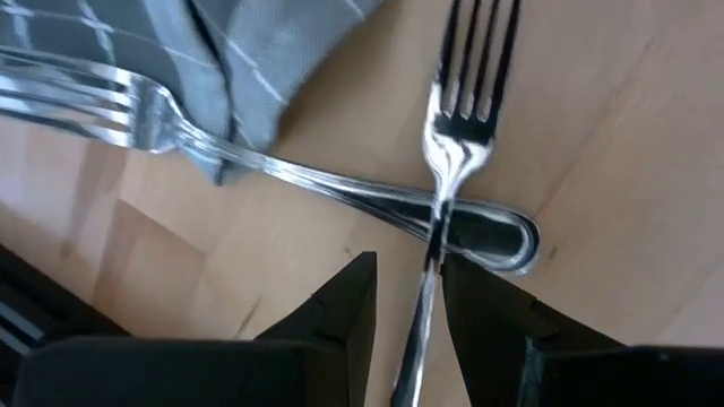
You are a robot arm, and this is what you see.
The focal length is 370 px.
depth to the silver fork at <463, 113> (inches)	4
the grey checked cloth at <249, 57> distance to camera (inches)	4
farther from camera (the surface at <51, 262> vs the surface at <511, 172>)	surface at <51, 262>
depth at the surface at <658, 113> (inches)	4
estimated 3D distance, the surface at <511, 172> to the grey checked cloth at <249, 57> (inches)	3
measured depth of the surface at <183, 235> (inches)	6
